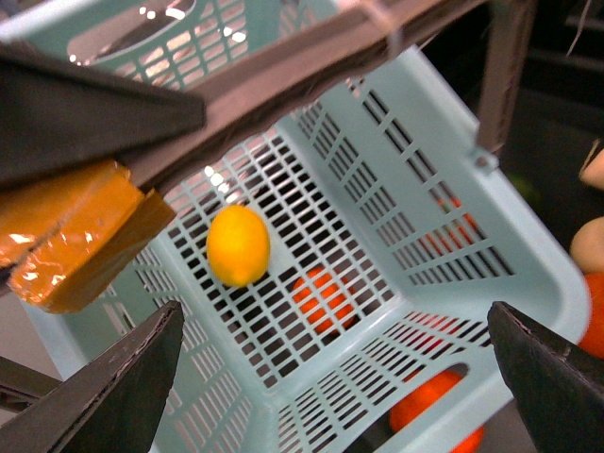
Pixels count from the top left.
Query: From the camera's view, a person staring at the orange at (343, 309) hears 'look at the lemon at (238, 236)'. Which way do they turn, left or right?
Result: Left
Query: If the lemon at (238, 236) were mistakenly moved to exactly where the orange at (343, 309) is, would it shift to the right or left?
Result: Right
Query: If depth keying removed only the more distant of the orange at (343, 309) and the grey basket handle at (248, 94), would the grey basket handle at (248, 94) stay in the picture?
Result: Yes
Query: If they were matching objects, which would take up more pixels in this wrist-camera shot, the orange at (343, 309) or the grey basket handle at (248, 94)?
Result: The grey basket handle
